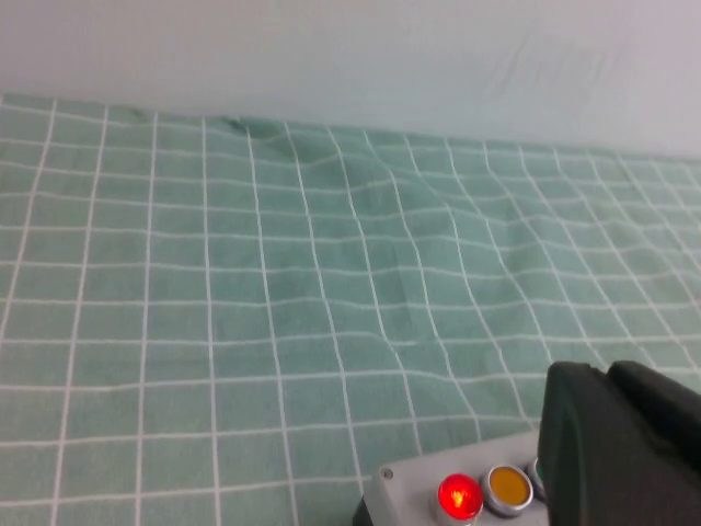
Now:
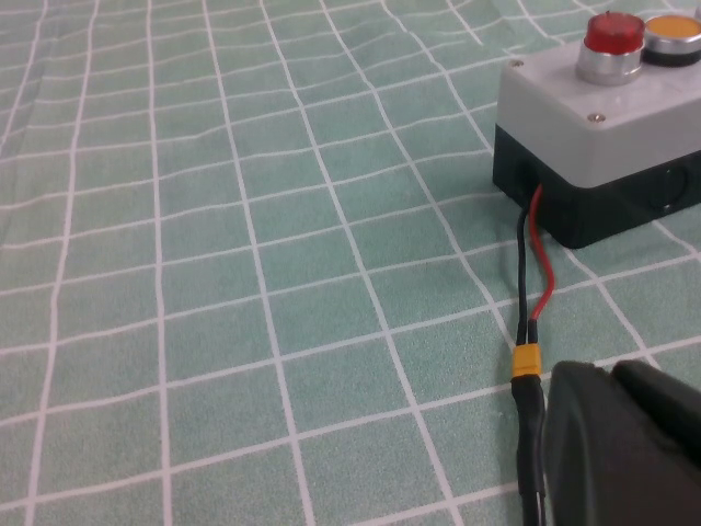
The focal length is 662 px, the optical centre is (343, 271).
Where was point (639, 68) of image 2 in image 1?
[473, 522]
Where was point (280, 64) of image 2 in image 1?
[206, 305]
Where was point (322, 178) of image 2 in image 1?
[213, 481]
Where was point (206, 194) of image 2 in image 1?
[106, 477]
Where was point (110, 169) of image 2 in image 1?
[22, 416]
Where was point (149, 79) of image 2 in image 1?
[80, 291]
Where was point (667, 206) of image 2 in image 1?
out of view
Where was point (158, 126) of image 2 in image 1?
[77, 366]
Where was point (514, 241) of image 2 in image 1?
out of view
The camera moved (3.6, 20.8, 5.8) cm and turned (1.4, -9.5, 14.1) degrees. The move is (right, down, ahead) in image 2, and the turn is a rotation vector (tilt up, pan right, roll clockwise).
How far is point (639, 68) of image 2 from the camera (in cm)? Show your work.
Match in image 1: (473, 522)
Lens distortion: small
Corrected for the turn = (473, 522) rotated by (-1.4, 9.5, -14.1) degrees = (657, 499)
Shift in y = 499 - 68 = 431 px
Pixels from centre = 499 - 271 = 228 px
Depth = (focal length * move down - pixels from centre * move ahead) / shift = (662 * 20.8 - 228 * 5.8) / 431 = (13769.6 - 1322.4) / 431 = 12447.2 / 431 = 28.9 cm
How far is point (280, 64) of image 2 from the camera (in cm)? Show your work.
Match in image 1: (206, 305)
Lens distortion: small
Corrected for the turn = (206, 305) rotated by (-1.4, 9.5, -14.1) degrees = (330, 339)
Shift in y = 339 - 64 = 275 px
Pixels from centre = 339 - 271 = 68 px
Depth = (focal length * move down - pixels from centre * move ahead) / shift = (662 * 20.8 - 68 * 5.8) / 275 = (13769.6 - 394.4) / 275 = 13375.2 / 275 = 48.6 cm
